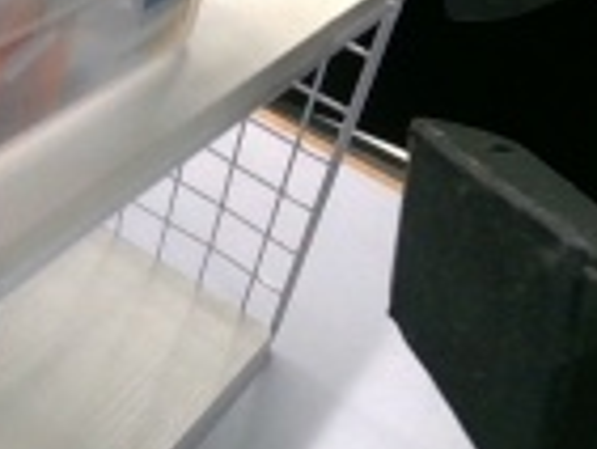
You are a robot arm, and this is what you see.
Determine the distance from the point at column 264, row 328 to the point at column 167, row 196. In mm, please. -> 116 mm
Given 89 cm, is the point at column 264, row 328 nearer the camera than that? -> yes
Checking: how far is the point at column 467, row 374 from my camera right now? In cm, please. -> 10.1 cm
